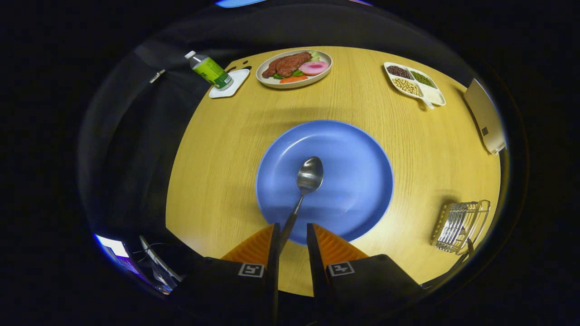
Query: how far away is the spoon at (308, 181) from the camera in this shot
(A) 4.1 inches
(B) 2.1 inches
(C) 1.0 inches
(D) 8.3 inches
Result: D
Query: Report the depth value at the blue plate at (357, 149).
(A) 8.2 inches
(B) 4.3 inches
(C) 1.2 inches
(D) 2.3 inches
Result: A
Query: Looking at this photo, what's the depth of the surface at (398, 249)?
(A) 6.2 inches
(B) 9.1 inches
Result: A
